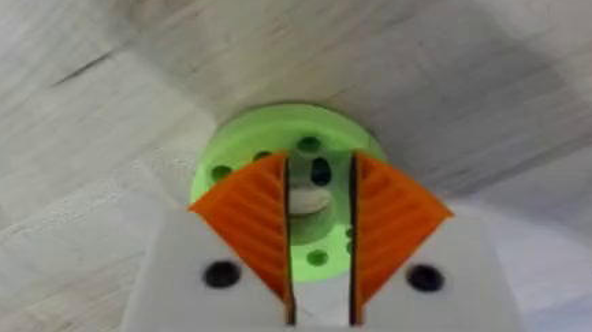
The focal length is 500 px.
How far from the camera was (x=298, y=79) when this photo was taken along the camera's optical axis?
0.669ft

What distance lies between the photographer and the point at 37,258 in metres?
0.268

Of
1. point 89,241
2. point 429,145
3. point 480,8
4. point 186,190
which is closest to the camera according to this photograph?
point 480,8

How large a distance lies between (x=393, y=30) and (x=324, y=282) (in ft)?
0.457

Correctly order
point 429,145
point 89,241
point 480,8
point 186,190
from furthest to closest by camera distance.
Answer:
point 89,241
point 186,190
point 429,145
point 480,8

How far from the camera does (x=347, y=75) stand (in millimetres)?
202

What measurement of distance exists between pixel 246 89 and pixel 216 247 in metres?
0.092

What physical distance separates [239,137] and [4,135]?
0.108 m

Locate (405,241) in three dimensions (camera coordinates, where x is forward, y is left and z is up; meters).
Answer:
(0.135, -0.029, -0.020)

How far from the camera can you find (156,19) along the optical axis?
0.193m

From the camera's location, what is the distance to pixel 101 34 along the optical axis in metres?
0.198

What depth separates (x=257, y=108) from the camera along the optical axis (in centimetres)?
21.2

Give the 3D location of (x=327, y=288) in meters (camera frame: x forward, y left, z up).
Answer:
(0.270, -0.017, -0.066)

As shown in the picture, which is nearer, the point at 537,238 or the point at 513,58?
the point at 513,58

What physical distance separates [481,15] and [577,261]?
0.144 metres

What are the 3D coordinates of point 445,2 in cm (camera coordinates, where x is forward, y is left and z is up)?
(18.4, -5.6, 6.2)

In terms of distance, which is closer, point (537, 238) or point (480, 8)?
point (480, 8)

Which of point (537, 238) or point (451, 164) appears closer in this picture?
point (451, 164)

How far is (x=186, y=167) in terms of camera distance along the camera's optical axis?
9.09 inches

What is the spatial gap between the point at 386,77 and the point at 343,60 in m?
0.019

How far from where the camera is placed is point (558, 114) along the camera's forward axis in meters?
0.207

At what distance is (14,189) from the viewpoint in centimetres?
24.3

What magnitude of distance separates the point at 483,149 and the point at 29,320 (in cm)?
26.6
